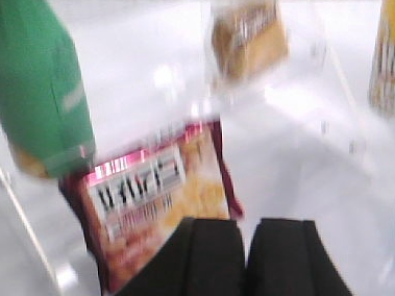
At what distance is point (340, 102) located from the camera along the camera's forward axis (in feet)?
2.19

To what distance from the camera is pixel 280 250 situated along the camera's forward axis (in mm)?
99

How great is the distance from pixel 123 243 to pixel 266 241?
0.34 meters

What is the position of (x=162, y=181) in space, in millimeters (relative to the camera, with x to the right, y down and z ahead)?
(-28, 28, 425)

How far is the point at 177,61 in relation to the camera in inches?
29.39

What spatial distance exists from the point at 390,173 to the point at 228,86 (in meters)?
0.22

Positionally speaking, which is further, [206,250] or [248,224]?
[248,224]

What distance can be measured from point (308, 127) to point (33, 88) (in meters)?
0.37

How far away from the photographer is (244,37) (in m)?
0.48

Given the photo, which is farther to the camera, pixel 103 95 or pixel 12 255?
pixel 103 95

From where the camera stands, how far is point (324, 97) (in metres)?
0.68

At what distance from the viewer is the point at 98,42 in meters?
0.79

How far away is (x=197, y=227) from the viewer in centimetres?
11.0

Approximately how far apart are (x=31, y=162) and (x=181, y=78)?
1.099 ft

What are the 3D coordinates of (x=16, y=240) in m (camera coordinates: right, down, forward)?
(-0.174, 0.089, 0.519)

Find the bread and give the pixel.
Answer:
(246, 38)

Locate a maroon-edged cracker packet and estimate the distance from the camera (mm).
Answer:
(149, 199), 423 mm

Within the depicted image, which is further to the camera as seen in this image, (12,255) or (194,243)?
(12,255)

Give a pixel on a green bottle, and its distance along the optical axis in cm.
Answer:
[24, 58], 35.3 cm

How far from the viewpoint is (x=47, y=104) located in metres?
0.38
